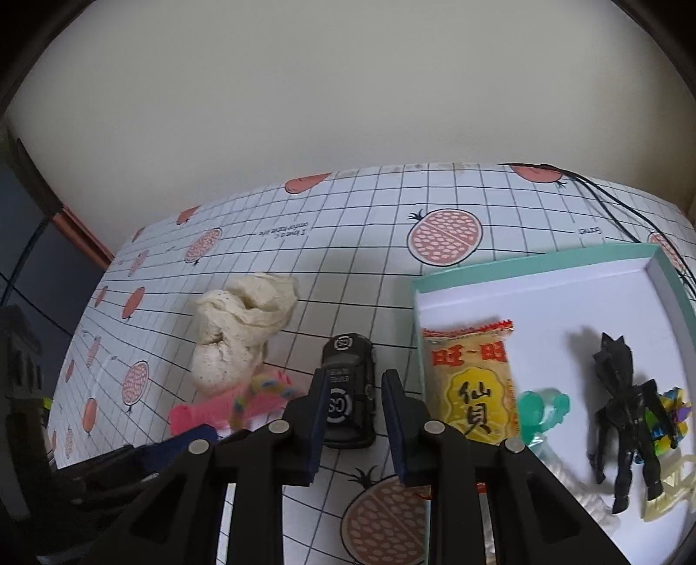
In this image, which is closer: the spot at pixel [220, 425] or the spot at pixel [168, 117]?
the spot at pixel [220, 425]
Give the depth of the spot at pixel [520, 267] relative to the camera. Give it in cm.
14.7 centimeters
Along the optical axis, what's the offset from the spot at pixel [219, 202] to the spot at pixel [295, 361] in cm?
-20.8 centimeters
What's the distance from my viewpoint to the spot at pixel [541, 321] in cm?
14.3 centimeters
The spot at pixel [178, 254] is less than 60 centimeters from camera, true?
yes
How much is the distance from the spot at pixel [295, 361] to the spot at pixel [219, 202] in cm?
35.7 centimeters
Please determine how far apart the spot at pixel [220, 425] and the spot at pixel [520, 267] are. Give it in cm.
22.5 centimeters
